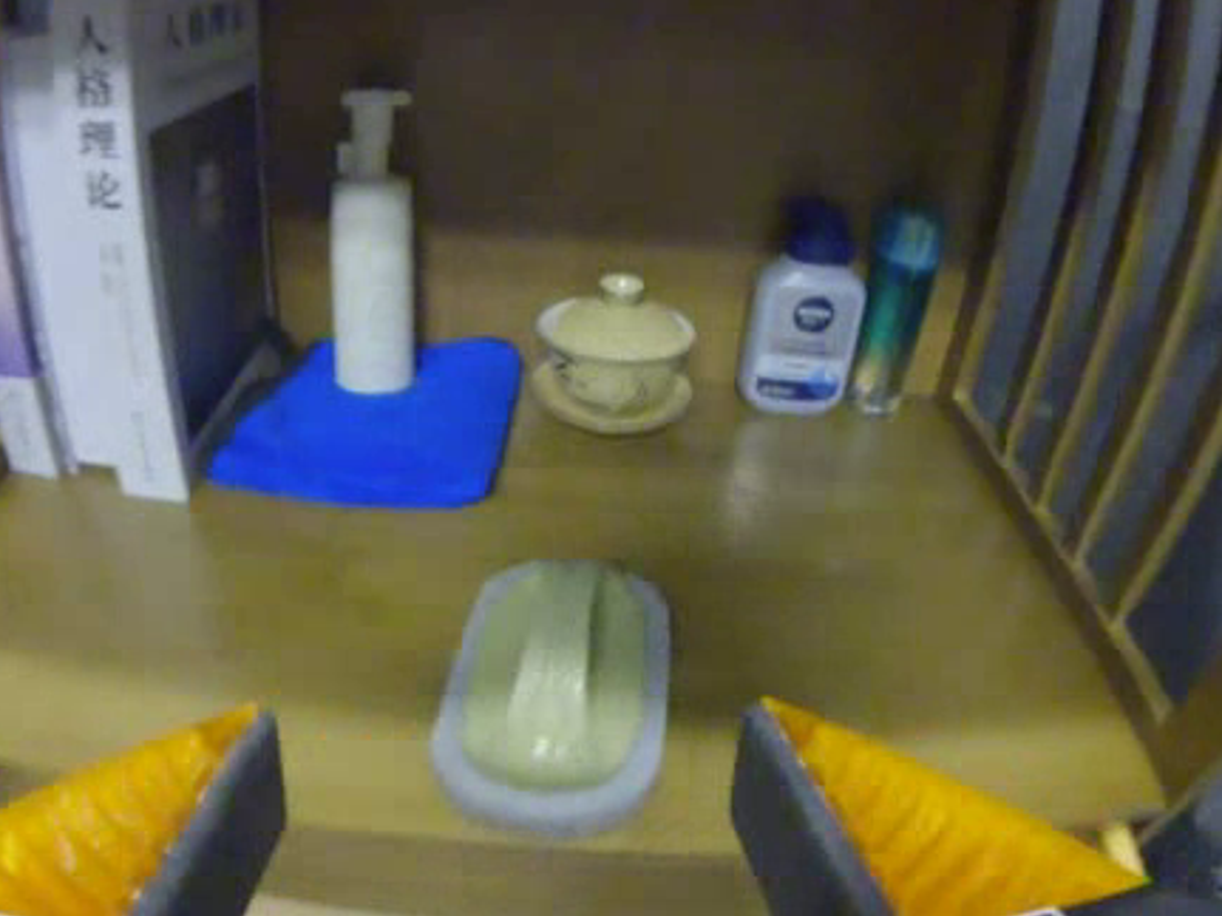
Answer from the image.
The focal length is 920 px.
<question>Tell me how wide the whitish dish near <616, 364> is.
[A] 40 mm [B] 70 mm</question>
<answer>[B] 70 mm</answer>
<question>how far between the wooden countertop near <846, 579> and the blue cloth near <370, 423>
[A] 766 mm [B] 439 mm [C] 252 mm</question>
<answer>[C] 252 mm</answer>
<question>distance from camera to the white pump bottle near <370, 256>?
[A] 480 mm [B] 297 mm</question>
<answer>[A] 480 mm</answer>
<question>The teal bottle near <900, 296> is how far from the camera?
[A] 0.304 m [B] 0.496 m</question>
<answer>[B] 0.496 m</answer>
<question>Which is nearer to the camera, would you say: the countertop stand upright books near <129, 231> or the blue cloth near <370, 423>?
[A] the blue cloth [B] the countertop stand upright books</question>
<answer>[B] the countertop stand upright books</answer>
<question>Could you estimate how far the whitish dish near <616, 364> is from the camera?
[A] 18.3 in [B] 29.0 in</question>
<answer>[A] 18.3 in</answer>
